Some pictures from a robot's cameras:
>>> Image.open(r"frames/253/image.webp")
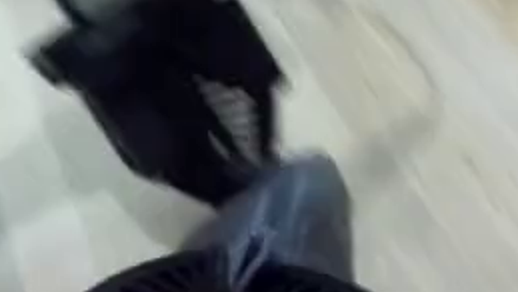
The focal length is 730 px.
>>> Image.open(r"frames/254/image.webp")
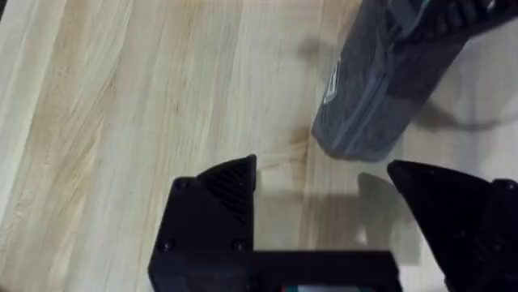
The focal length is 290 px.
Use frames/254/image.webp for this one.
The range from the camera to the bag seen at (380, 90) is 7.8in.
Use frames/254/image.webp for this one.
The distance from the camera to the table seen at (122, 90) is 13.3in.
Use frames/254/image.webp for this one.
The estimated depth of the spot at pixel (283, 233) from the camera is 11.2in.
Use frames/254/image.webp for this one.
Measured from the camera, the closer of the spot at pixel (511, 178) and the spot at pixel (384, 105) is the spot at pixel (384, 105).
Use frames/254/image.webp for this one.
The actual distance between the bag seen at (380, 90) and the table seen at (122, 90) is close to 10.9in.
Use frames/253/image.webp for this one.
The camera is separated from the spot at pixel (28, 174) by 19.0in.
